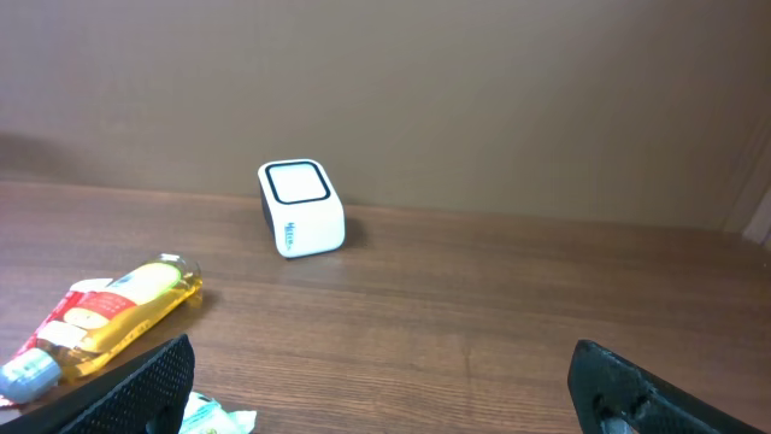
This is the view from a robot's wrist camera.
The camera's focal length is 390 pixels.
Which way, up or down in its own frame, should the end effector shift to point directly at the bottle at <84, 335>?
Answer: down
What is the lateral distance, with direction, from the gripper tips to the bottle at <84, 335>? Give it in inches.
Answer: left: 9.1
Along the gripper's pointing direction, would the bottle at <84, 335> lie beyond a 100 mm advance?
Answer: Yep
